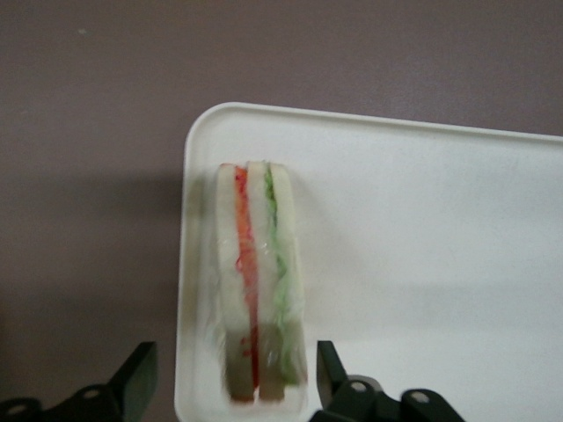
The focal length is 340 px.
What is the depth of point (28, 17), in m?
0.23
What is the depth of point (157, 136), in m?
0.24
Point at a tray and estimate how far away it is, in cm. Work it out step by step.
Position in the image: (431, 223)
Opposite edges: (369, 117), (369, 374)
Size in pixels = 374 - 117 = 257 px
True size ≈ 19.3 cm
Distance from the camera = focal length · true size / size in pixels = 340 · 19.3 / 257 = 25.5 cm
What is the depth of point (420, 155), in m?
0.24
